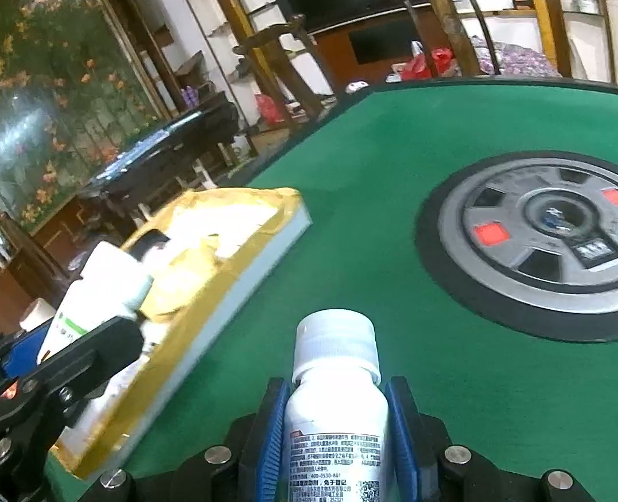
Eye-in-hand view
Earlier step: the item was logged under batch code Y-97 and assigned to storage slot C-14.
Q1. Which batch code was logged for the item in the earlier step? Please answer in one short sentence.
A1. The batch code logged for the item was Y-97.

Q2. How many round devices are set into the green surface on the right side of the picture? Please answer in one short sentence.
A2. There is one round device set into the green surface.

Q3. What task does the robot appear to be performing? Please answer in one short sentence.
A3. The robot appears to be grasping a white container with its gripper.

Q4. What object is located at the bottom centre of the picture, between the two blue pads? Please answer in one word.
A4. Bottle

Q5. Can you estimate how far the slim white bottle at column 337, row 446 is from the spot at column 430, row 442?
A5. Just about 0.9 inches.

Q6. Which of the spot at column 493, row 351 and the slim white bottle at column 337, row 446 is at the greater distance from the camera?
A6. The spot at column 493, row 351 is the farther one.

